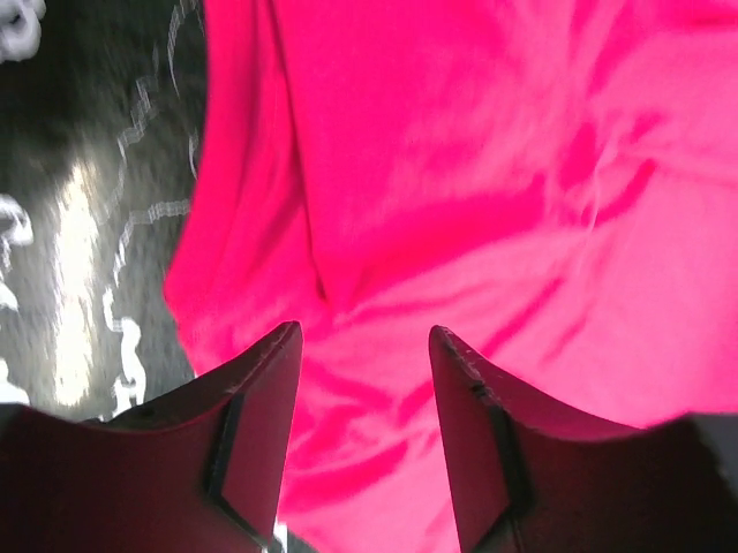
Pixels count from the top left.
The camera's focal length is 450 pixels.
Camera view: the hot pink soft cloth t-shirt seen at <509, 173> left or right of the gripper? -> Right
Ignoring left-right and up-down, how far ahead of the fingers along the gripper's pointing direction is the hot pink soft cloth t-shirt seen at <509, 173> (centimetres)? Roughly is fine. Write numbers in words. -> Eleven centimetres
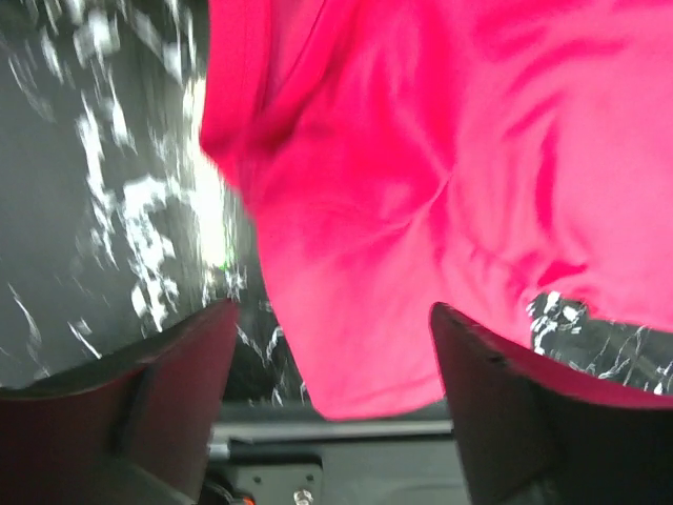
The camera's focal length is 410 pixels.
Camera view: the hot pink soft cloth t-shirt seen at <464, 153> left or right of the gripper? -> Right
Ignoring left-right and up-down, how far ahead of the fingers along the gripper's pointing direction is the hot pink soft cloth t-shirt seen at <464, 153> (centimetres)? Roughly is fine. Write numbers in words. -> Eleven centimetres
